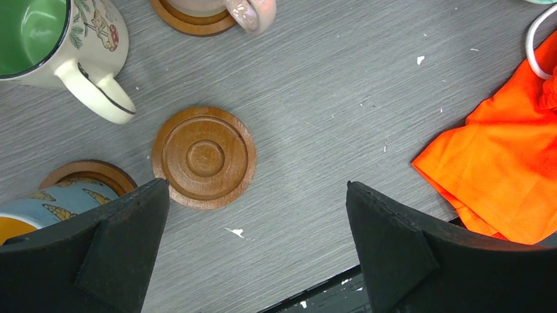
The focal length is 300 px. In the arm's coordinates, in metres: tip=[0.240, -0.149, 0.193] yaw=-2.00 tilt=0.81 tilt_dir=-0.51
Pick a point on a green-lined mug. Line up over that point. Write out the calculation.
Green-lined mug: at (48, 35)
Going straight down, the gripper lands at: (246, 154)
Error right in the picture ≈ -0.190 m
Error up in the picture ≈ 0.119 m
Picture right, in the arm's axes = (cos(yaw), sin(yaw)) = (cos(-2.00), sin(-2.00)) = (-0.416, -0.909)
Picture up, in the arm's axes = (-sin(yaw), cos(yaw)) = (0.909, -0.416)
Move = error right * picture right + error up * picture up = -0.190 * (-0.416, -0.909) + 0.119 * (0.909, -0.416) = (0.187, 0.123) m
Goal = tip + move = (0.240, -0.149) + (0.187, 0.123) = (0.427, -0.026) m
Length of the move = sqrt(0.187^2 + 0.123^2) = 0.224 m
Lined up before the move (within 0.02 m)? 0.224 >= 0.02, so no
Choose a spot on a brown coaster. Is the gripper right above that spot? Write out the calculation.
Brown coaster: at (204, 151)
Going straight down, the gripper lands at: (246, 154)
Error right in the picture ≈ -0.044 m
Error up in the picture ≈ 0.004 m
Picture right, in the arm's axes = (cos(yaw), sin(yaw)) = (cos(-2.00), sin(-2.00)) = (-0.416, -0.909)
Picture up, in the arm's axes = (-sin(yaw), cos(yaw)) = (0.909, -0.416)
Move = error right * picture right + error up * picture up = -0.044 * (-0.416, -0.909) + 0.004 * (0.909, -0.416) = (0.022, 0.038) m
Goal = tip + move = (0.240, -0.149) + (0.022, 0.038) = (0.262, -0.111) m
Length of the move = sqrt(0.022^2 + 0.038^2) = 0.044 m
Lined up (within 0.02 m)? 0.044 >= 0.02, so no
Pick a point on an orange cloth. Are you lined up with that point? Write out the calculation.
Orange cloth: at (488, 163)
Going straight down, the gripper lands at: (246, 154)
Error right in the picture ≈ 0.268 m
Error up in the picture ≈ -0.011 m
Picture right, in the arm's axes = (cos(yaw), sin(yaw)) = (cos(-2.00), sin(-2.00)) = (-0.416, -0.909)
Picture up, in the arm's axes = (-sin(yaw), cos(yaw)) = (0.909, -0.416)
Move = error right * picture right + error up * picture up = 0.268 * (-0.416, -0.909) + (-0.011) * (0.909, -0.416) = (-0.121, -0.239) m
Goal = tip + move = (0.240, -0.149) + (-0.121, -0.239) = (0.119, -0.388) m
Length of the move = sqrt((-0.121)^2 + (-0.239)^2) = 0.268 m
Lined up (within 0.02 m)? 0.268 >= 0.02, so no
